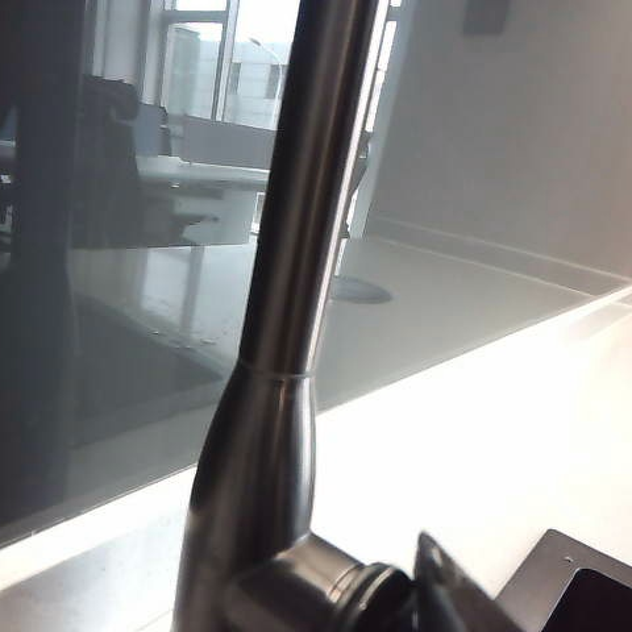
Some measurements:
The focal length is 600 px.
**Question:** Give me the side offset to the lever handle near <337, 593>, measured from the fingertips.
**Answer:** Roughly 35 millimeters right for the lever handle near <337, 593>.

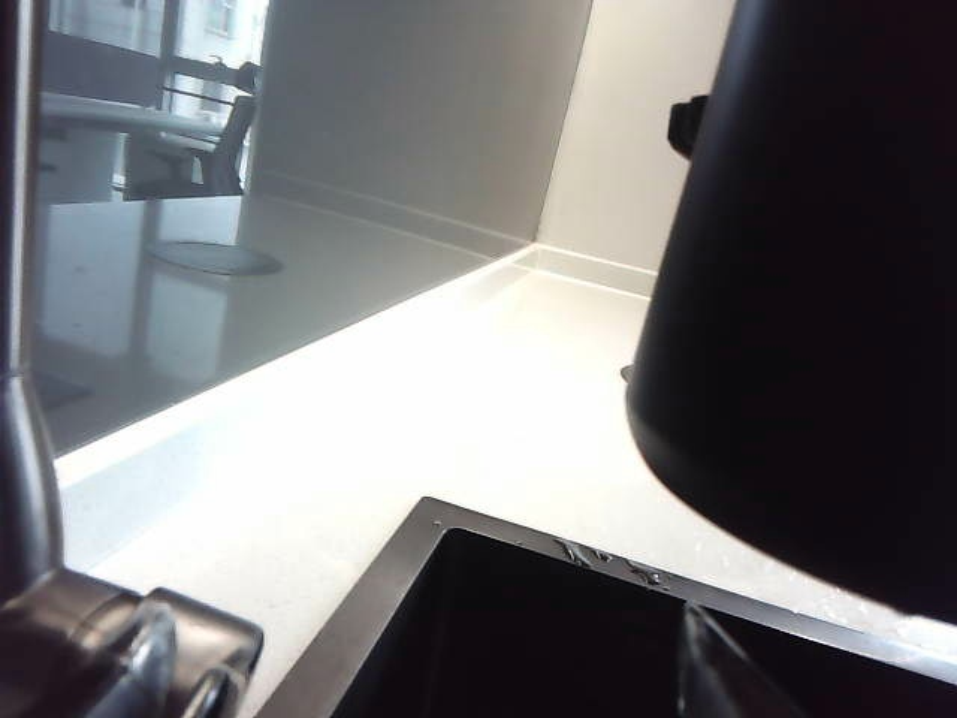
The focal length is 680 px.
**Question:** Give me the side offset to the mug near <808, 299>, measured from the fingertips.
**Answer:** Roughly 51 millimeters right for the mug near <808, 299>.

